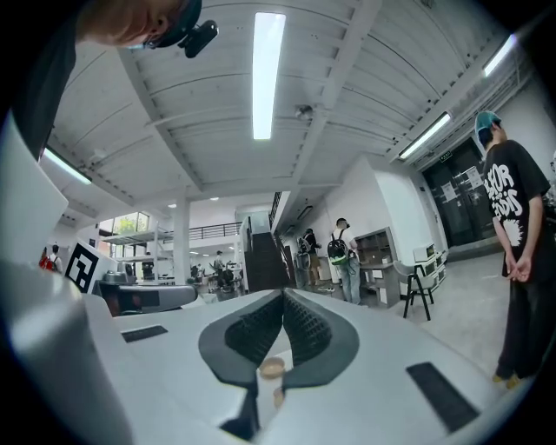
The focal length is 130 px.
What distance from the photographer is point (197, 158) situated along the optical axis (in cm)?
197.6

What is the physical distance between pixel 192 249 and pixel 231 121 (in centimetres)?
465.9

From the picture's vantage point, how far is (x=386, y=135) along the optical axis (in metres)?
1.912

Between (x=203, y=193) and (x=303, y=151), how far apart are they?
89.53 inches

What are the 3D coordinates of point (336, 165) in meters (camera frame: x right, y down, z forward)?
(1.362, -1.446, 2.838)

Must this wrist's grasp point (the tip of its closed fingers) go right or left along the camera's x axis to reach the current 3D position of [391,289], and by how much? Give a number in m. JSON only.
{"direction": "right", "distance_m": 1.921}

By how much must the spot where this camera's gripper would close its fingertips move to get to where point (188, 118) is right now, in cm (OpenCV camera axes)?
(-120.7, -149.3, 115.1)

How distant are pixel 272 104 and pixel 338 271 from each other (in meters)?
3.381

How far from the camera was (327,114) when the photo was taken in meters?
1.360

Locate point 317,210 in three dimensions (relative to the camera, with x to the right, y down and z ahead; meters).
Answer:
(1.413, -0.570, 4.778)

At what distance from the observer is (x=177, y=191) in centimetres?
257.4

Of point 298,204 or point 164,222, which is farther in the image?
point 164,222

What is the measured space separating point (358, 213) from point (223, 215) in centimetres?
457.7

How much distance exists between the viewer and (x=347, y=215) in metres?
3.192

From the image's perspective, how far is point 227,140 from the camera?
70.57 inches

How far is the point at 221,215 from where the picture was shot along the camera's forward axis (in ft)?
16.172

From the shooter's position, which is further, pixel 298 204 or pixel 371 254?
pixel 298 204

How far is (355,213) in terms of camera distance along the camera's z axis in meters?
2.890

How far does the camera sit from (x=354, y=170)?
8.922 ft

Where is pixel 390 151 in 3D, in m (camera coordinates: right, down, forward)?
(2.654, -1.783, 2.341)

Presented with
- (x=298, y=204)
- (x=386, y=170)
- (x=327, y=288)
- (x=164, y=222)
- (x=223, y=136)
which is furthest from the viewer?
(x=164, y=222)

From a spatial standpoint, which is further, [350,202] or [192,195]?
[350,202]

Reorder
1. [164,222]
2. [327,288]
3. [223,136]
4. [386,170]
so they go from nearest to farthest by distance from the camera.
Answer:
[223,136], [386,170], [327,288], [164,222]

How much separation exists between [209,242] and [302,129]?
4690 millimetres

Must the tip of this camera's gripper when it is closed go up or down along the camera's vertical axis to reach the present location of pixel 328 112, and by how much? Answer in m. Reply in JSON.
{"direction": "up", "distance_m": 1.525}

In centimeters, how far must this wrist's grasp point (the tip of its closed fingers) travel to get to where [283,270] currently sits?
513.8

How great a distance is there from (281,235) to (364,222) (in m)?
3.657
